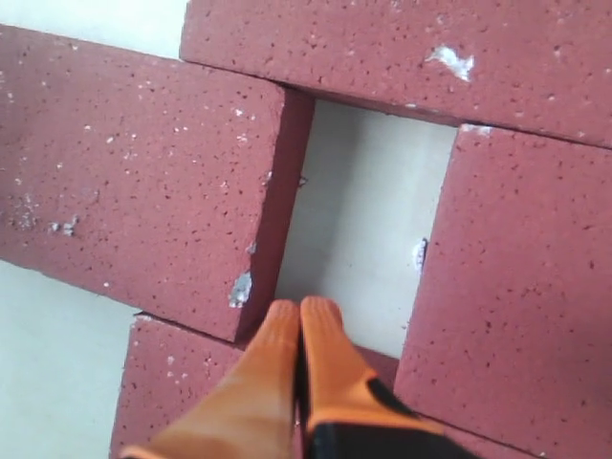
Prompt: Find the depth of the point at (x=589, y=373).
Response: about 17.7 cm

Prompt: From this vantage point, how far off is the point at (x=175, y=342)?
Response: about 22.4 cm

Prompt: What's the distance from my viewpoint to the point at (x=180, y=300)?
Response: about 22.3 cm

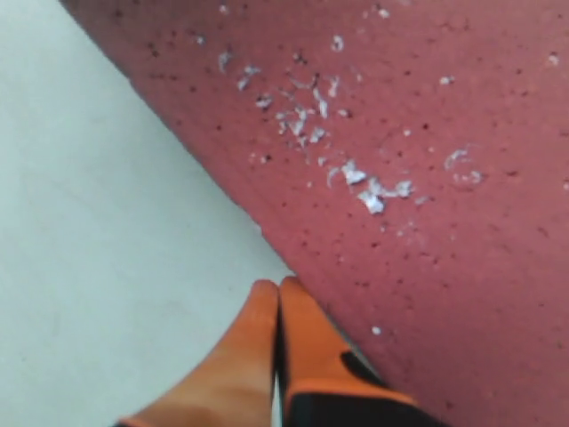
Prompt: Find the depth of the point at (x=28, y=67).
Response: about 15.6 cm

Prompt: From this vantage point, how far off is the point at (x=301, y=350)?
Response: about 8.1 cm

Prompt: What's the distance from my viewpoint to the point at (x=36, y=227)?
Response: about 15.9 cm

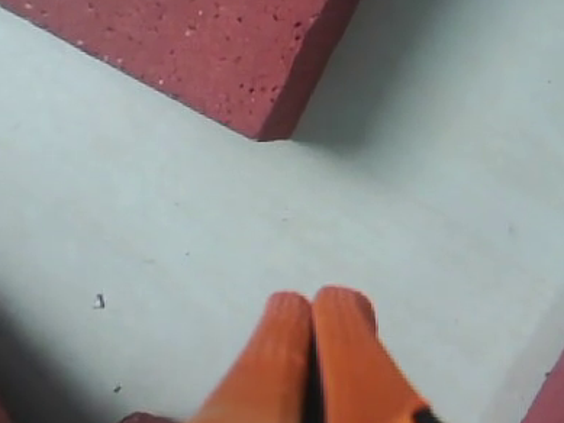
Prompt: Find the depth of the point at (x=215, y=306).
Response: about 29.1 cm

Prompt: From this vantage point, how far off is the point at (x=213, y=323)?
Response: about 29.2 cm

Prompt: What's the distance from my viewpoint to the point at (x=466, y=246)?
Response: about 26.4 cm

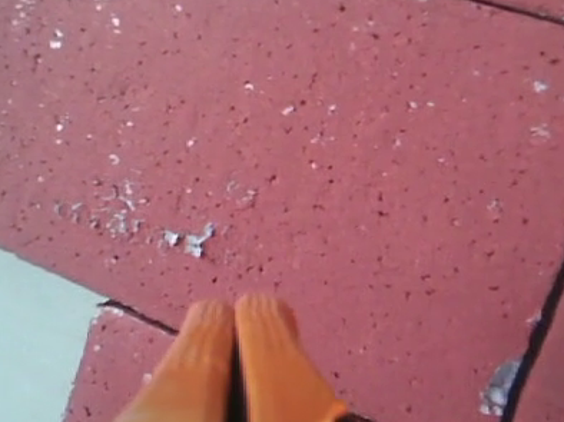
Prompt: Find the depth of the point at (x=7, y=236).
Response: about 23.4 cm

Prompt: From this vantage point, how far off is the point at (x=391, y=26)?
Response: about 19.3 cm

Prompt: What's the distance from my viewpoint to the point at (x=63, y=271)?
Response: about 22.9 cm

